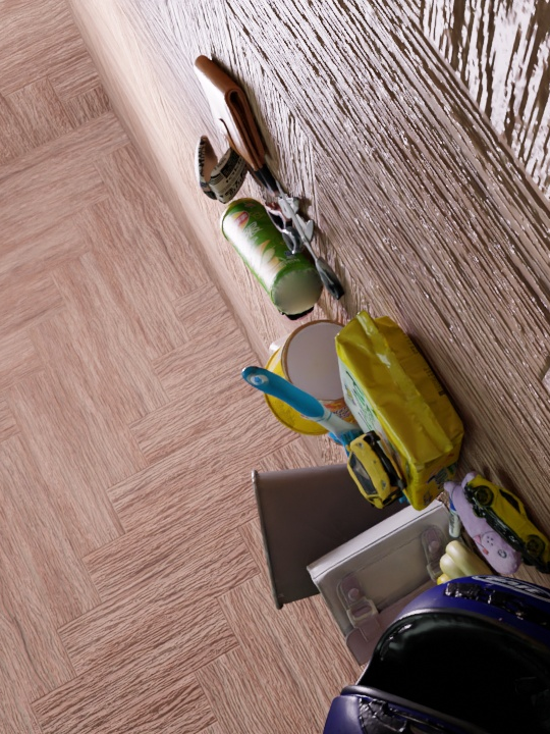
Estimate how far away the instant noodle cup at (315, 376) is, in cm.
118.2
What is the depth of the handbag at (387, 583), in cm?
121.7
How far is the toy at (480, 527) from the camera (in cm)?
90.4
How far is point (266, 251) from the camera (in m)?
1.207
